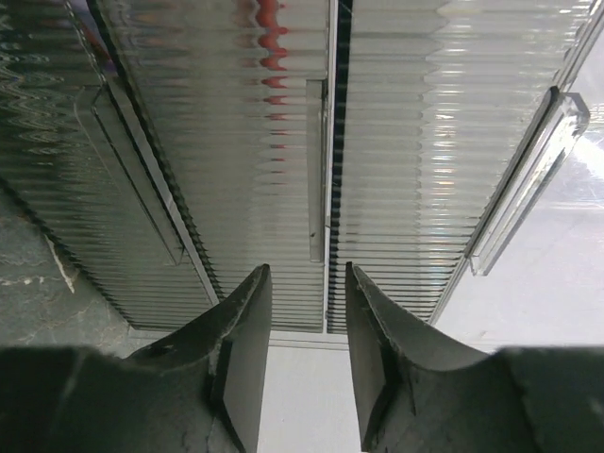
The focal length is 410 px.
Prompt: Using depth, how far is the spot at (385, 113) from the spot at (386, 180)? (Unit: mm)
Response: 23 mm

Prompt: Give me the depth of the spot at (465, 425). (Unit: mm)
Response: 47 mm

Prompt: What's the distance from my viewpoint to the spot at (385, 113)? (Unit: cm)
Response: 10.0 cm

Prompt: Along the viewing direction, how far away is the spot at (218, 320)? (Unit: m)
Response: 0.094 m

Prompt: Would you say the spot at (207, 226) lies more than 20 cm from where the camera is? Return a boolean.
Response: false

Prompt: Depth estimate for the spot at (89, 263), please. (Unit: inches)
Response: 6.6 in

